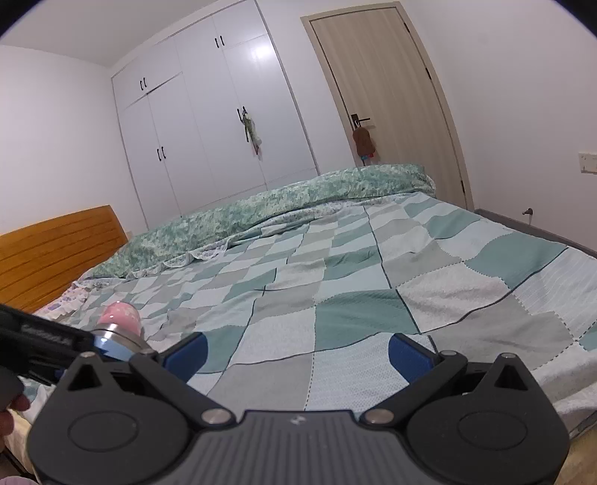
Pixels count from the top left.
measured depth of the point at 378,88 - 181.0 cm
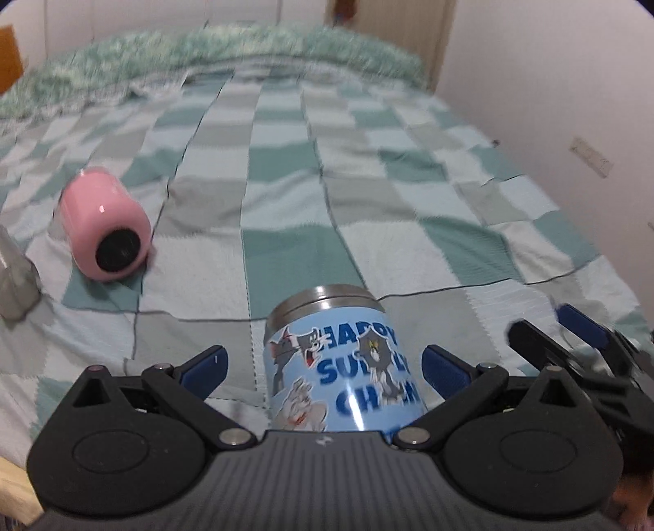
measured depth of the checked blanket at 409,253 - 30.3 cm
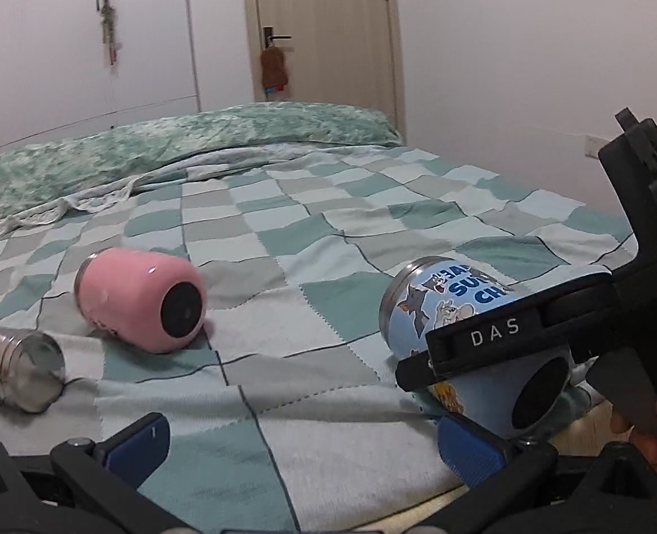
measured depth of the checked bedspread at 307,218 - 60.8 cm
